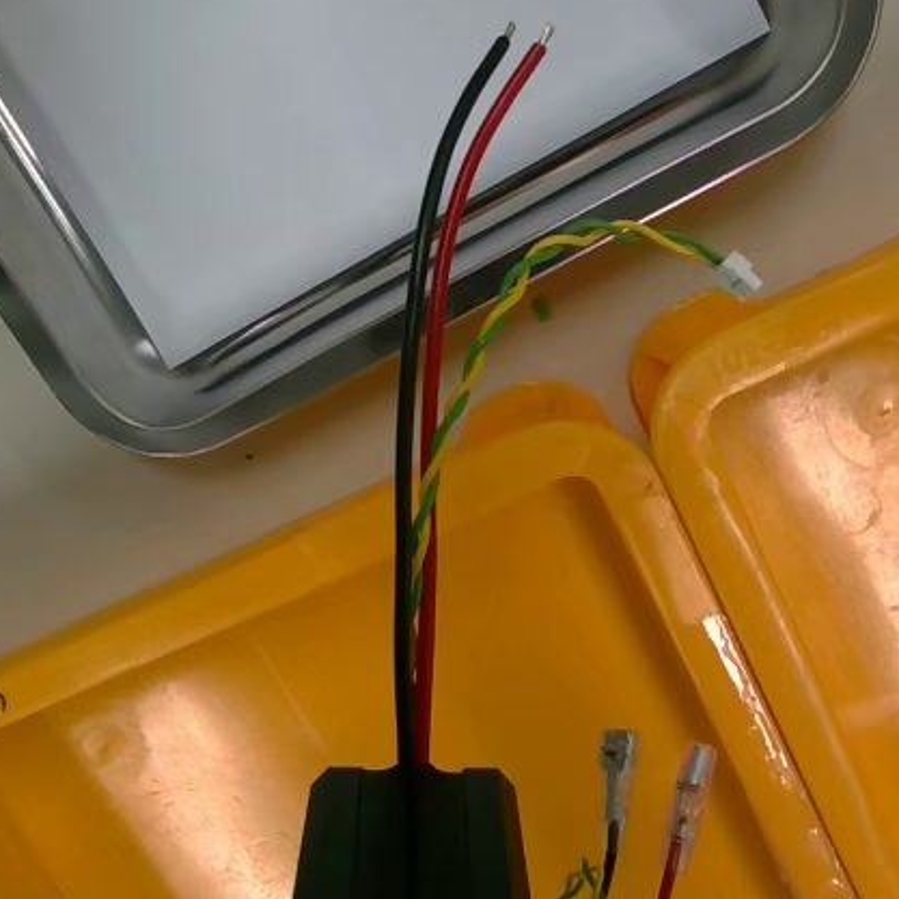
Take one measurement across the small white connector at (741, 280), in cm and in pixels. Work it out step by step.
Real span ≈ 1.4 cm
Endpoints: (722, 260), (755, 294)
Apparent span = √((755 − 722)² + (294 − 260)²) = 47 px
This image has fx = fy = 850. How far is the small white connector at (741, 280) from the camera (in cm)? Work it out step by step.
Depth = focal length × real span / apparent span = 850 × 1.4 / 47 = 25.3 cm
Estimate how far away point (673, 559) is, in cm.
22.1
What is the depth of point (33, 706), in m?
0.24
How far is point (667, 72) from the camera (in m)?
0.25
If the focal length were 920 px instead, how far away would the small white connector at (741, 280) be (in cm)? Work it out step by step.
Depth = focal length × real span / apparent span = 920 × 1.4 / 47 = 27.4 cm
